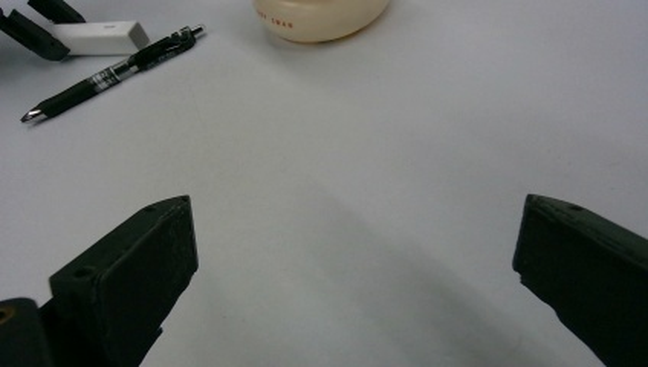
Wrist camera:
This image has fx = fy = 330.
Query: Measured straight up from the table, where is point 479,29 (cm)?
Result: 0.0 cm
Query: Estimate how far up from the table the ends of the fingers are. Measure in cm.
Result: 4.2 cm
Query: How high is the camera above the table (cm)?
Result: 14.0 cm
